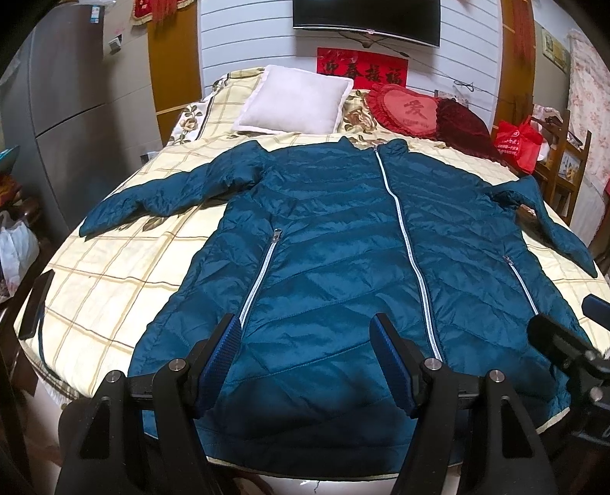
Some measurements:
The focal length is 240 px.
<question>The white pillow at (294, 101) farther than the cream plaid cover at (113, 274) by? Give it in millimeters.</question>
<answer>511 mm</answer>
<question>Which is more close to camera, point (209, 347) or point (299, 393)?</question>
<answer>point (209, 347)</answer>
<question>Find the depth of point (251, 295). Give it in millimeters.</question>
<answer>231 mm</answer>
